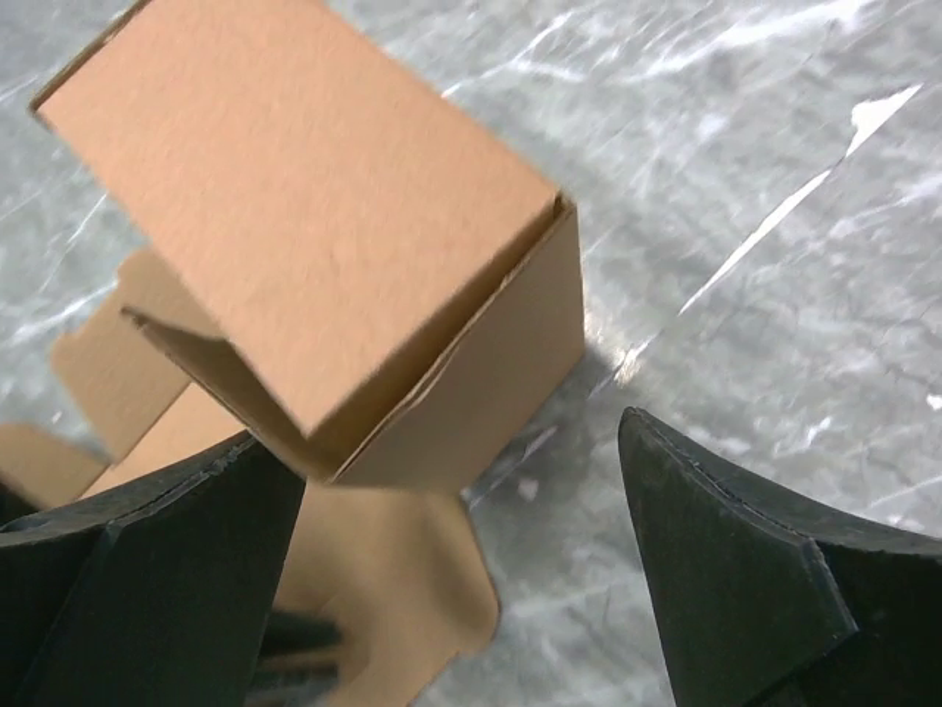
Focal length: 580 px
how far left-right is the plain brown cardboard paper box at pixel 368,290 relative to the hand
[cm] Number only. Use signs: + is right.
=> -1.4
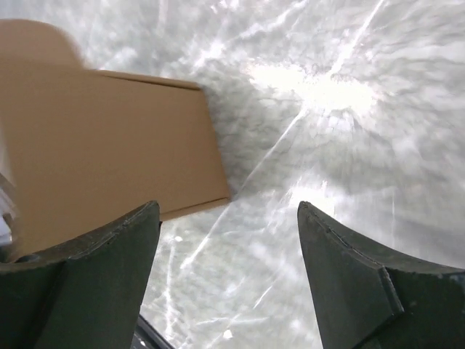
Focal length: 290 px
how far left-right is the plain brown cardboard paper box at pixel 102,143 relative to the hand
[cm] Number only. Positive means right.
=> -8.0
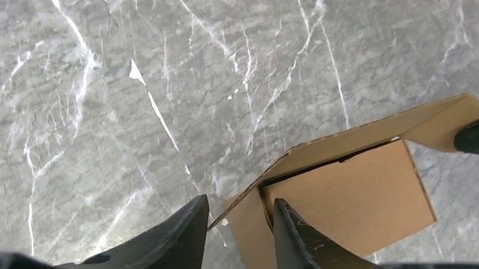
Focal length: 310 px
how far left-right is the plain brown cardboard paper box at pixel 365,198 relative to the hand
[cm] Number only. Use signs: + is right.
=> 7.5
